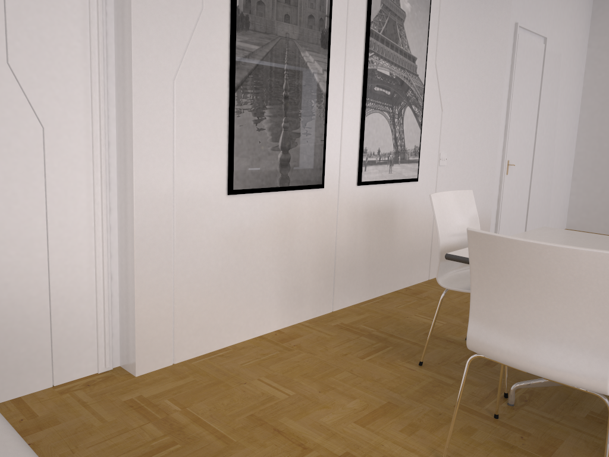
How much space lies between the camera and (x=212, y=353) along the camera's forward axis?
2930 mm

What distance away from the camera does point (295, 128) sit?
3.16 meters

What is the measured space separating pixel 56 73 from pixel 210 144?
782 mm

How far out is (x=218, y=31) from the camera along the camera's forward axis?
269 centimetres

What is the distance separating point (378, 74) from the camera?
3.67 metres

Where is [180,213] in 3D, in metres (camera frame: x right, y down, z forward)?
(-0.63, -0.02, 2.67)

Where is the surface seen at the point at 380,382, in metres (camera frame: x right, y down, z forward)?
(0.39, 0.83, 2.66)

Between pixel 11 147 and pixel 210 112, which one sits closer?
pixel 11 147

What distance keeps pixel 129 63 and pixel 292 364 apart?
1.71 metres

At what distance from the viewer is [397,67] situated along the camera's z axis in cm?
382

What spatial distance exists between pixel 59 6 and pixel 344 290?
8.04ft

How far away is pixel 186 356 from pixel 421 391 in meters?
1.24

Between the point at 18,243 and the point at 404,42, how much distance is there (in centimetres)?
286

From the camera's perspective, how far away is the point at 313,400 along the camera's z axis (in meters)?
2.46

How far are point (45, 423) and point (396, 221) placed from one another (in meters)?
2.76

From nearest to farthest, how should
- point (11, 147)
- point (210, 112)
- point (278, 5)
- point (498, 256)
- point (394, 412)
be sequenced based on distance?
point (498, 256)
point (11, 147)
point (394, 412)
point (210, 112)
point (278, 5)

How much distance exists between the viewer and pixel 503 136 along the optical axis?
5.71 meters

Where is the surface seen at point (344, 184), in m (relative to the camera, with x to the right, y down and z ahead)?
(0.27, -0.23, 3.59)

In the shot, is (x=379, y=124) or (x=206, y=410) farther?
(x=379, y=124)

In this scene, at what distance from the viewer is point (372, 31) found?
3549 millimetres

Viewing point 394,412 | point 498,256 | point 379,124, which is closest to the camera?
point 498,256

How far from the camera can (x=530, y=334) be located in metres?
1.75

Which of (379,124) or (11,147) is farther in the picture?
(379,124)
